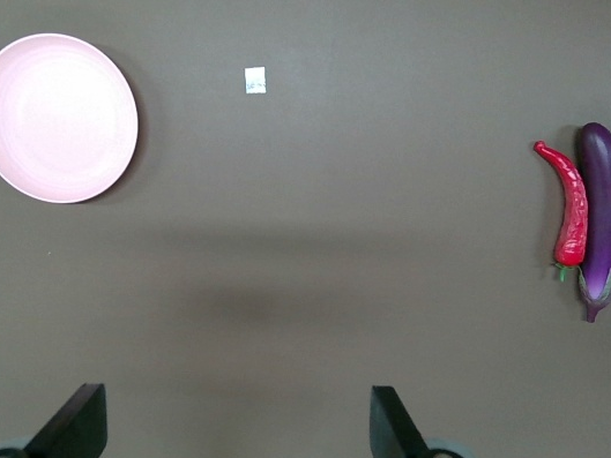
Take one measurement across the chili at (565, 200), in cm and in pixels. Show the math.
Actual size ≈ 14.0 cm
Opposite edges: (556, 150), (577, 264)
Size in pixels = sqrt((577 - 556)^2 + (264 - 150)^2) = 116 px
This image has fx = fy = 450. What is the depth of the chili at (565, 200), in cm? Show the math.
Depth = focal length * actual size / size in pixels = 450 * 14.0 / 116 = 54.3 cm
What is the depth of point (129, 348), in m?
0.613
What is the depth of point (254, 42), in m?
0.536
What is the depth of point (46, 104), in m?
0.552
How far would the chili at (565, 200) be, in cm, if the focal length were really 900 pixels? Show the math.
Depth = focal length * actual size / size in pixels = 900 * 14.0 / 116 = 108.6 cm
